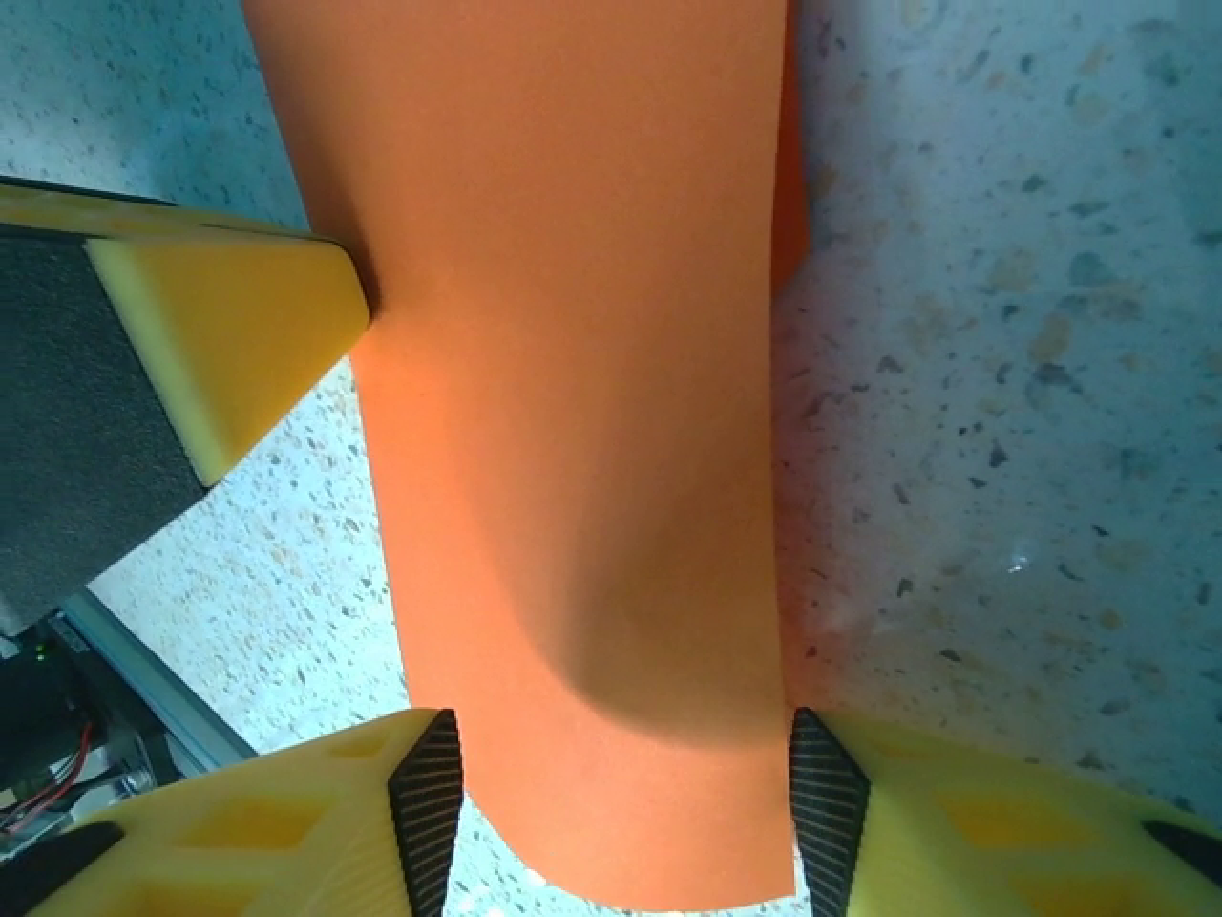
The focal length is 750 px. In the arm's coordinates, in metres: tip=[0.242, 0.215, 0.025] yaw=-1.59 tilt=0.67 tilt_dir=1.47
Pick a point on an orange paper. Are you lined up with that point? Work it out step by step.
Orange paper: pixel (541, 176)
Going straight down, the gripper lands at: (694, 678)
Gap right in the picture ≈ -0.024 m
Gap up in the picture ≈ 0.066 m
Picture right, in the arm's axes = (cos(yaw), sin(yaw)) = (cos(-1.59), sin(-1.59)) = (-0.019, -1.000)
Picture up, in the arm's axes = (-sin(yaw), cos(yaw)) = (1.000, -0.019)
Move = gap right × picture right + gap up × picture up = -0.024 × (-0.019, -1.000) + 0.066 × (1.000, -0.019) = (0.066, 0.023) m
Goal = tip + move = (0.242, 0.215) + (0.066, 0.023) = (0.308, 0.238) m
Length of the move = √(0.066² + 0.023²) = 0.070 m
Lined up (within 0.02 m)? 0.070 ≥ 0.02, so no
